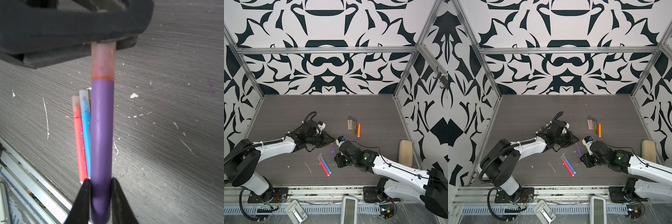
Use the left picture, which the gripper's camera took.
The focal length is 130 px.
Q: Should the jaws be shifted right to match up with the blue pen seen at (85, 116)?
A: no
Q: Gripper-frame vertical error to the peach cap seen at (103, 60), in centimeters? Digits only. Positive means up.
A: 8.0
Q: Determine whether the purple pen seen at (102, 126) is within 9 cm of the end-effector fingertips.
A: yes
